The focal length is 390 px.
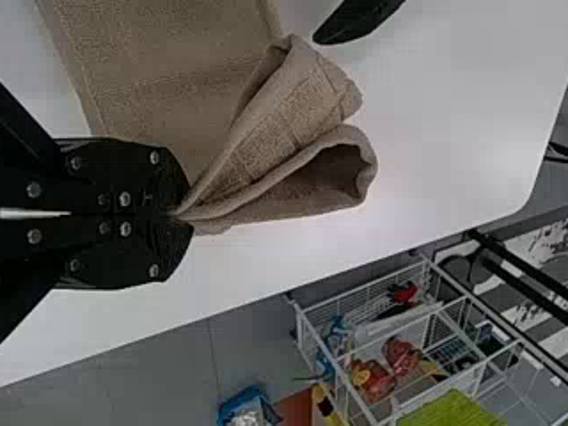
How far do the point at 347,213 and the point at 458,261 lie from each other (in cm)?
185.0

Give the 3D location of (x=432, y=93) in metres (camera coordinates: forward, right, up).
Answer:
(0.467, 0.186, 0.151)

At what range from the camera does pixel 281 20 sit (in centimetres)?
35.8

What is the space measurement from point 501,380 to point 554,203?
4.370 feet

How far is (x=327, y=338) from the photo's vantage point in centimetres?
158.0

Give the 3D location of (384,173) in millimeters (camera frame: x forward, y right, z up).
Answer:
(496, 132, 52)

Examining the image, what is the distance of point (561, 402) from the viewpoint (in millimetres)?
1715

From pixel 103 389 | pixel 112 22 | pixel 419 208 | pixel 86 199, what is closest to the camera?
pixel 86 199

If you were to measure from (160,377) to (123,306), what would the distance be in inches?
53.31

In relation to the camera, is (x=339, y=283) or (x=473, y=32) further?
(x=339, y=283)

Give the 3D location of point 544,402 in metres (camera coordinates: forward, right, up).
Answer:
(1.708, 1.236, -0.902)

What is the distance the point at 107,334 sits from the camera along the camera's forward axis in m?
0.43

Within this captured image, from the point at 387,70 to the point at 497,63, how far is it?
0.18 m

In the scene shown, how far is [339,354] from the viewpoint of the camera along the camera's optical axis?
1.60 meters

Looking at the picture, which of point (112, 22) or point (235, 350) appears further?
point (235, 350)

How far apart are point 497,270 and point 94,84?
91.80 inches

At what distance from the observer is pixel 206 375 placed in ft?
5.64

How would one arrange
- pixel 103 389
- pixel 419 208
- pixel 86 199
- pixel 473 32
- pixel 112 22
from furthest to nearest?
pixel 103 389 > pixel 419 208 > pixel 473 32 > pixel 112 22 > pixel 86 199

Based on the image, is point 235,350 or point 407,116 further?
point 235,350

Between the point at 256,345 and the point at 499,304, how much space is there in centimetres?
189.9

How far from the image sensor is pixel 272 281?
0.50 m

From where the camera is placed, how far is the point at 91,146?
0.14 meters

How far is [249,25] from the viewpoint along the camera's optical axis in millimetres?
338
